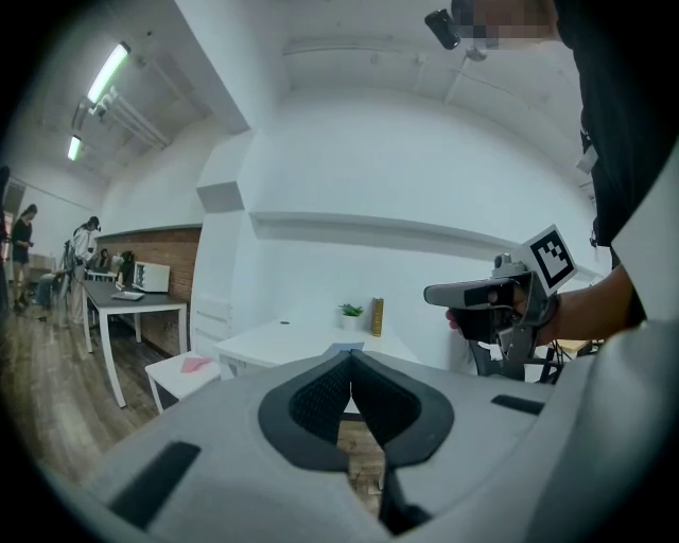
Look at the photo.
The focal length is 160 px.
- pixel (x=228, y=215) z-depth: 96.9 centimeters
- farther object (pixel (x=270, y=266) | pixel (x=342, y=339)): pixel (x=270, y=266)
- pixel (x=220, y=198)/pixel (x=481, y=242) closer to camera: pixel (x=220, y=198)
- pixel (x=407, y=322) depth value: 103.1 centimeters
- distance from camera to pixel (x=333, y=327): 103.1 centimeters
